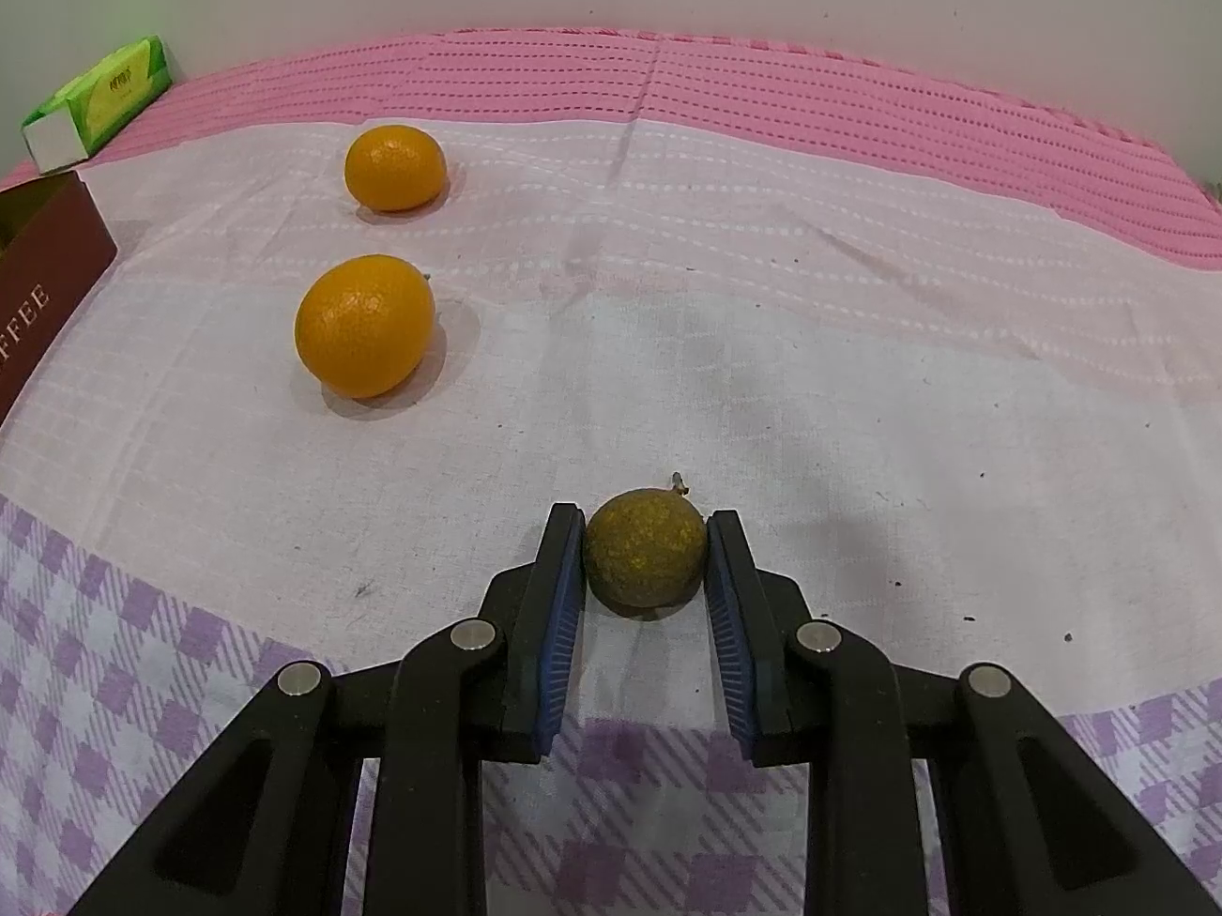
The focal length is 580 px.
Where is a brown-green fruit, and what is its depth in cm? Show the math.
Location: (643, 541)
Endpoints: (645, 488), (645, 608)
Size in the image = 608 - 488 = 120 px
True size ≈ 2.4 cm
Depth = focal length × true size / size in the image = 580 × 2.4 / 120 = 11.6 cm
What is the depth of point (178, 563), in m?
0.111
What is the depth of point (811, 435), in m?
0.148
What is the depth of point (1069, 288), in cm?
20.1
